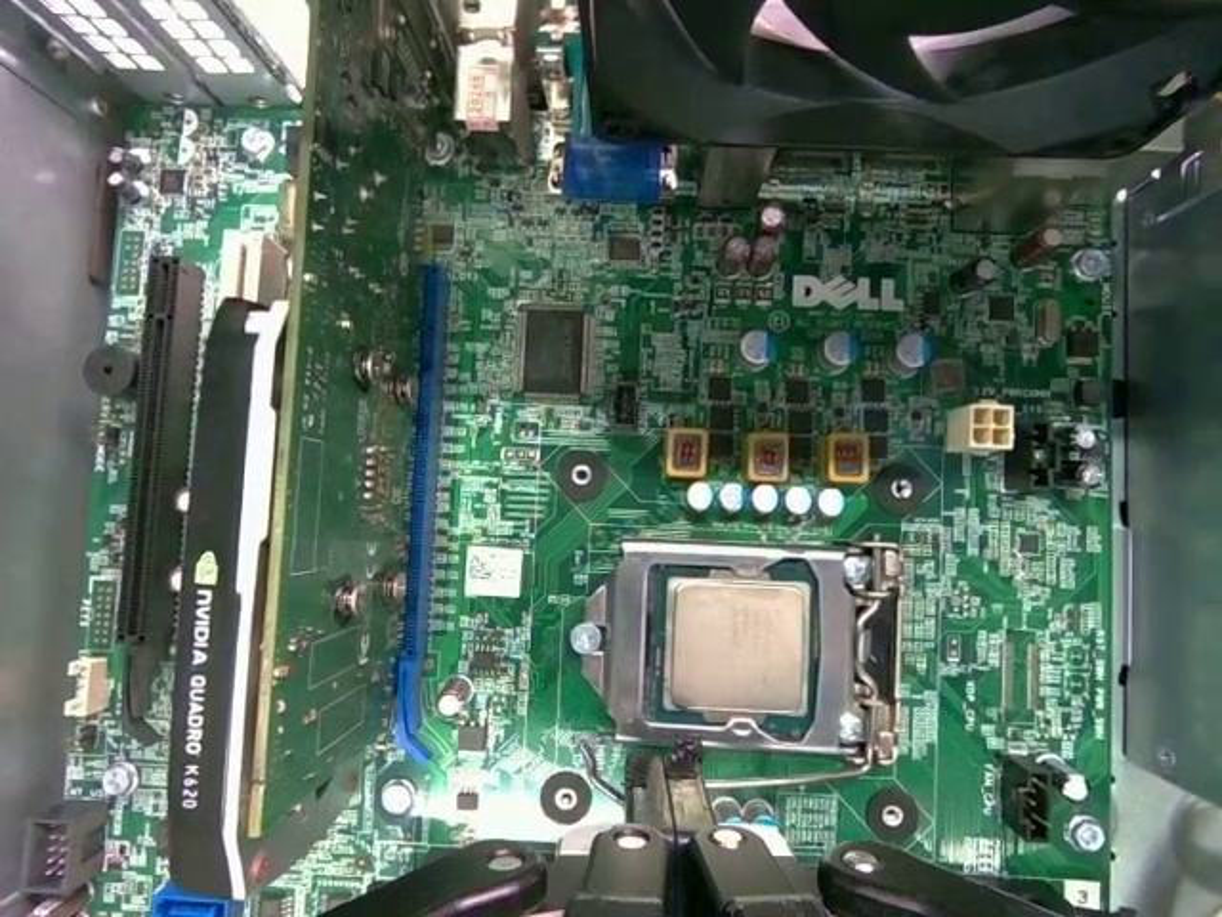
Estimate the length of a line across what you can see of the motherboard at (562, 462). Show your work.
Real span ≈ 23.6 cm
Opposite edges: (96, 458), (1108, 467)
Span in the image = √((1108 − 96)² + (467 − 458)²) = 1012 px
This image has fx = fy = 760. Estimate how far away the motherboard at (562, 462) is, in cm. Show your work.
Depth = focal length × real span / span in the image = 760 × 23.6 / 1012 = 17.7 cm
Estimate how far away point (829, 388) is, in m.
0.18
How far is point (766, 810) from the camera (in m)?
0.17
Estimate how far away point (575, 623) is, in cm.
17.8
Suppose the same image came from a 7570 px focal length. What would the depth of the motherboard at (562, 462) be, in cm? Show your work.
Depth = focal length × real span / span in the image = 7570 × 23.6 / 1012 = 176.5 cm
